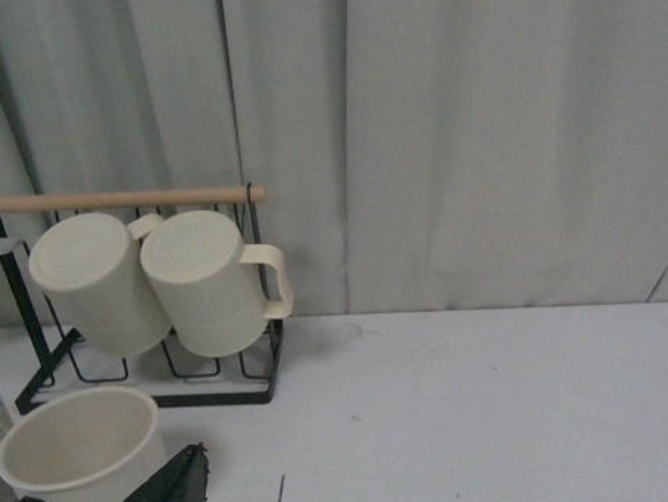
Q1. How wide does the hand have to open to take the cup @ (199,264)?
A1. Maybe 96mm.

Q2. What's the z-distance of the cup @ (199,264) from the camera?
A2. I'd say 420mm.

